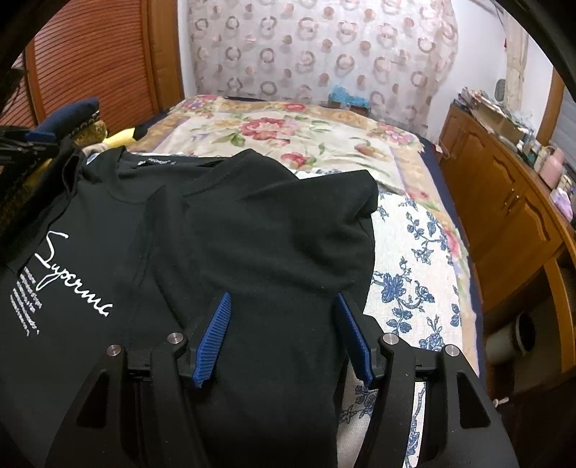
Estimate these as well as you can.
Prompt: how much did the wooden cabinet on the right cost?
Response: i can't tell the cabinet's price from a photo.

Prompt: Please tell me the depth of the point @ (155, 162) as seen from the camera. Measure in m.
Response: 0.211 meters.

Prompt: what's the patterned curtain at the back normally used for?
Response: covering a window

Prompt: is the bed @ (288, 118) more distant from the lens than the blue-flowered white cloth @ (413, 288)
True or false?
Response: True.

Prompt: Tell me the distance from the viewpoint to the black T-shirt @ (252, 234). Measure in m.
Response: 0.146 meters.

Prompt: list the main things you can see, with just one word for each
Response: gripper, clothes, bedding, curtain, cabinet, wall

